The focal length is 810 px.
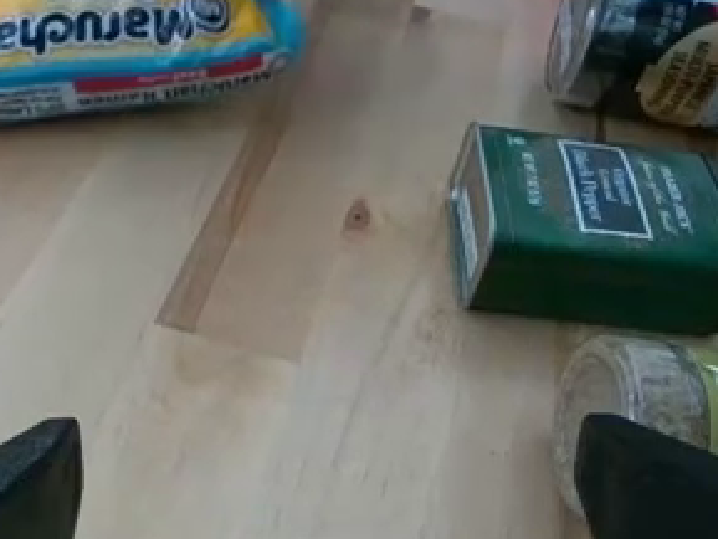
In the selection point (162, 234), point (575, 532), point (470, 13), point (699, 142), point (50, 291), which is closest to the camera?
point (575, 532)

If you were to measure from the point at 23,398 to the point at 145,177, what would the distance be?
0.097 m

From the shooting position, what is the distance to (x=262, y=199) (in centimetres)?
27.3

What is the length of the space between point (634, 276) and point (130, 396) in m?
0.146

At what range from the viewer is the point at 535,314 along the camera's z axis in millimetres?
251

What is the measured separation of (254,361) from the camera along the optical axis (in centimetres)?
22.5

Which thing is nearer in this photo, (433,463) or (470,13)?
(433,463)

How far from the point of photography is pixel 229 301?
239 mm

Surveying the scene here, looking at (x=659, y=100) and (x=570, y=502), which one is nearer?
(x=570, y=502)

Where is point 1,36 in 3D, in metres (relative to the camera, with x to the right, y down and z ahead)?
(-0.123, -0.081, 0.267)

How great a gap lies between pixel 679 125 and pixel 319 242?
16.6 cm

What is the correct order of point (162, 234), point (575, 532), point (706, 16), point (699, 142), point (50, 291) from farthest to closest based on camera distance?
point (699, 142)
point (706, 16)
point (162, 234)
point (50, 291)
point (575, 532)

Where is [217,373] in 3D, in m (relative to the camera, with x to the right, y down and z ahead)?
(-0.040, 0.029, 0.219)

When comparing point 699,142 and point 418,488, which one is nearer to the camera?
point 418,488

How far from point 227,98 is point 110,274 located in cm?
10.3

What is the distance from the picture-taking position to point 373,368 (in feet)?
0.758

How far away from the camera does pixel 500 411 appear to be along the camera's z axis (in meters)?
0.228

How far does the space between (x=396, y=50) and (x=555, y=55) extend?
0.065 m

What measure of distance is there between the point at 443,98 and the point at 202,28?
105 millimetres

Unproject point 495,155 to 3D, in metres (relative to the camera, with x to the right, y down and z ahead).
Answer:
(0.041, -0.035, 0.257)

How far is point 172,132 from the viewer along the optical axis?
29.1 centimetres

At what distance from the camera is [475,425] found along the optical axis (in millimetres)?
223

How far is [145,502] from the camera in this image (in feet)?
0.618
